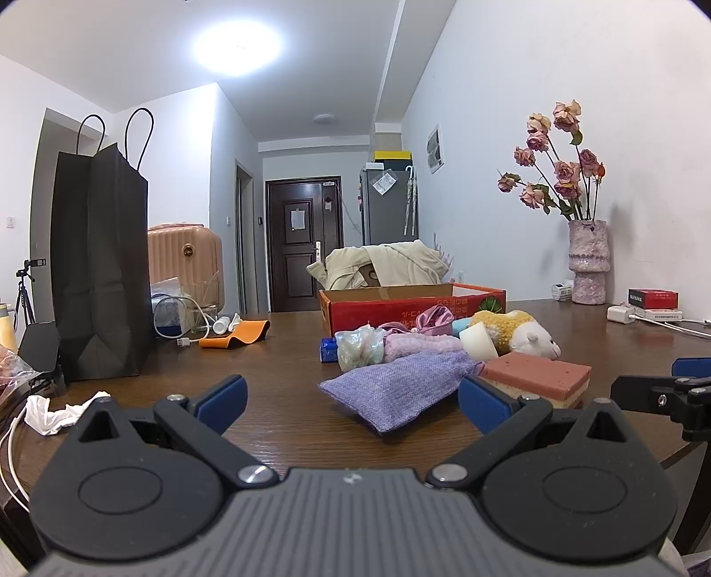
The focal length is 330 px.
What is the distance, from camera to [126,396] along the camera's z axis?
0.308 metres

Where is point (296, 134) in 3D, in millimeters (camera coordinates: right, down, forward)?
(-832, -2327, 4316)

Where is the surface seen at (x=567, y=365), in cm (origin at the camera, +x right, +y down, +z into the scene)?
(21.1, 6.8, 27.4)

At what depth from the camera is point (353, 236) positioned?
4969 mm

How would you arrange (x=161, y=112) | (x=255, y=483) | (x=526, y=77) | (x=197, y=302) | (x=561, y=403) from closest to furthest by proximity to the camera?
(x=255, y=483) → (x=561, y=403) → (x=197, y=302) → (x=526, y=77) → (x=161, y=112)

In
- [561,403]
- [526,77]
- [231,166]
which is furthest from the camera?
[231,166]

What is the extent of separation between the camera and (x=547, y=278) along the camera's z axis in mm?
1130

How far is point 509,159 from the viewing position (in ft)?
4.315

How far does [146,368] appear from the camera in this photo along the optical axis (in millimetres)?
413

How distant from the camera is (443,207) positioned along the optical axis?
2.412m

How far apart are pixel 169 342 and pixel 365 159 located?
15.665 feet

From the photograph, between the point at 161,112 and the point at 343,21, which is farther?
the point at 161,112

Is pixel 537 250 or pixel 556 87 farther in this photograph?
pixel 537 250

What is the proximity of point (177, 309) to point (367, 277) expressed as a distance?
922mm

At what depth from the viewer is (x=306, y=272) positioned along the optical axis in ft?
16.511

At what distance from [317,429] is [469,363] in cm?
16.0

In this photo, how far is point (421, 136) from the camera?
9.216ft

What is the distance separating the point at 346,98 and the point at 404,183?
1237 mm

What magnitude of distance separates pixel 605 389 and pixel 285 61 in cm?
320.8

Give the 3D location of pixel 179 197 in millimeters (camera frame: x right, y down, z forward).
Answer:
(-1642, -926, 2700)

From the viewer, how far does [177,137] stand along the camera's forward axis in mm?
2624

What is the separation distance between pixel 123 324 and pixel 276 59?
2.965 m

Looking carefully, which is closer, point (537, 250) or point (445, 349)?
point (445, 349)
